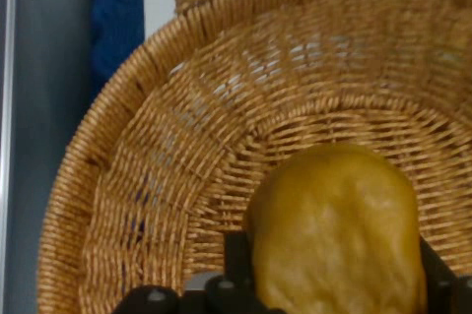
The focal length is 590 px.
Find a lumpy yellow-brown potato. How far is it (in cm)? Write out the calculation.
Location: (338, 247)
Edge pixels: (251, 262), (420, 243)
Size in the image = √((420 - 251)² + (262 - 243)²) = 170 px
Physical size ≈ 4.3 cm
Distance = focal length · physical size / size in the image = 590 · 4.3 / 170 = 14.9 cm
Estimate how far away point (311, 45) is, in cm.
30.8
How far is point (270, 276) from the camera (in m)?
0.150
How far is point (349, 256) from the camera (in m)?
0.149
